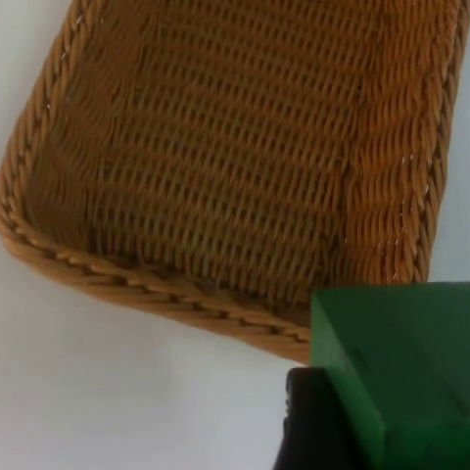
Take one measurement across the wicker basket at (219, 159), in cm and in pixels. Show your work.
True size ≈ 20.0 cm
Edges: (16, 124), (442, 189)
Size in pixels = sqrt((442 - 16)^2 + (189 - 124)^2) = 431 px
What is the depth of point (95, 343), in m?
0.31
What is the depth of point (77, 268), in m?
0.25
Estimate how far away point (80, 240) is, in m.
0.30
